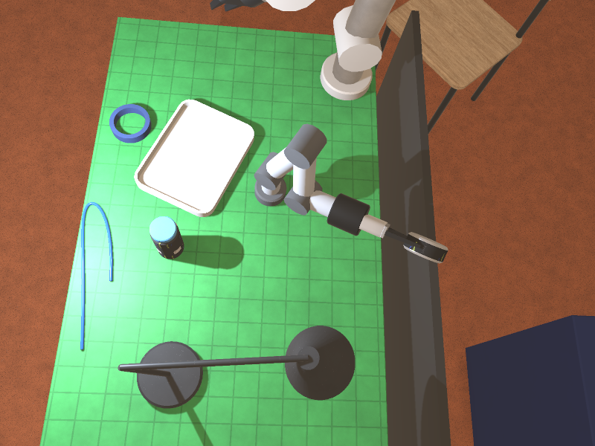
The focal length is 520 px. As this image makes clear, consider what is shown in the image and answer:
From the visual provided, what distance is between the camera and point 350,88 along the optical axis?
136.3cm

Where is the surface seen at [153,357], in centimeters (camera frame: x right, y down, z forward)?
(-30.4, 28.6, 109.9)

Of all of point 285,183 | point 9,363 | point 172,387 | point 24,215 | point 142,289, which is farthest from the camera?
point 24,215

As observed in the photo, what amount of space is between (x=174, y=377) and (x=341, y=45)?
83.5cm

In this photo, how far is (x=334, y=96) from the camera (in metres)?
1.382

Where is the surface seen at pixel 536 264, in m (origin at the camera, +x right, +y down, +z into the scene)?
(1.061, 0.186, 2.305)

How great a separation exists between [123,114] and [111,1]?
1.597 meters

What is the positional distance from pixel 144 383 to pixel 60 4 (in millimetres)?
2201

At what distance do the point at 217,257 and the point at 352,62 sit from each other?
568 millimetres

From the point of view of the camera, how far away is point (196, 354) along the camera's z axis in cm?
111.4

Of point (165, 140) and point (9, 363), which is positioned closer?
point (165, 140)

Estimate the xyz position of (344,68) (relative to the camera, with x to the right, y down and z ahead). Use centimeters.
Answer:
(11.6, -37.9, 127.4)

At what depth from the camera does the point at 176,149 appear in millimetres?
1289

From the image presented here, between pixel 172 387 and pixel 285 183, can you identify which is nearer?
pixel 172 387

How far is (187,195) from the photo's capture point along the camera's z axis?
125.0 centimetres

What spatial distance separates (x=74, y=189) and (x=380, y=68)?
1551mm

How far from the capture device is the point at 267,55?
55.78 inches

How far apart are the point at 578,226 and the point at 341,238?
1.647m

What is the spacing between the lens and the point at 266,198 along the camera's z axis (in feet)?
4.040

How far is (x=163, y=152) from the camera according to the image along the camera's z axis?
128.3 centimetres

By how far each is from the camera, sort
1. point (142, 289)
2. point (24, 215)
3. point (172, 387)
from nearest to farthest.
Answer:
point (172, 387), point (142, 289), point (24, 215)

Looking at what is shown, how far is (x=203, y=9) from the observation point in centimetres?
262.0

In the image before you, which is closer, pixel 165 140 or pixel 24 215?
pixel 165 140
